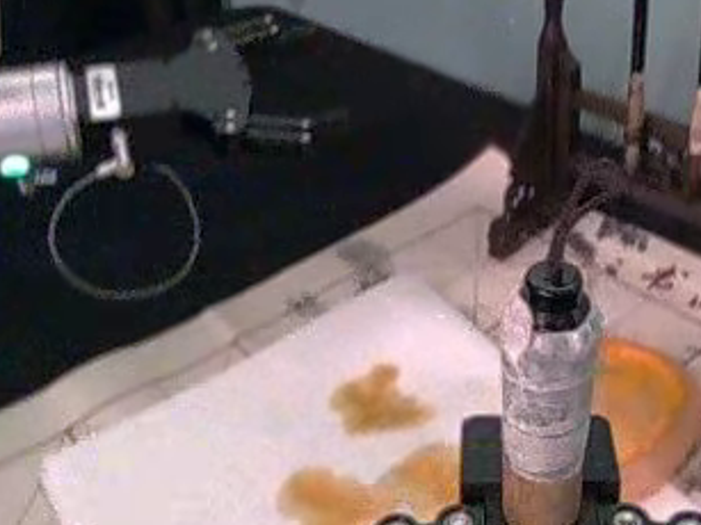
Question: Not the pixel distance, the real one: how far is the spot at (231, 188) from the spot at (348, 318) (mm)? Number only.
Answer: 206

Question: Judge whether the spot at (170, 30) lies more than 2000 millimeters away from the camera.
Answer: No

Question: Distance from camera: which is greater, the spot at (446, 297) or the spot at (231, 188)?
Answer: spot at (231, 188)

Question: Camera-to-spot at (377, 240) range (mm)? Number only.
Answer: 622

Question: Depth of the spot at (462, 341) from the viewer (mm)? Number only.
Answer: 520

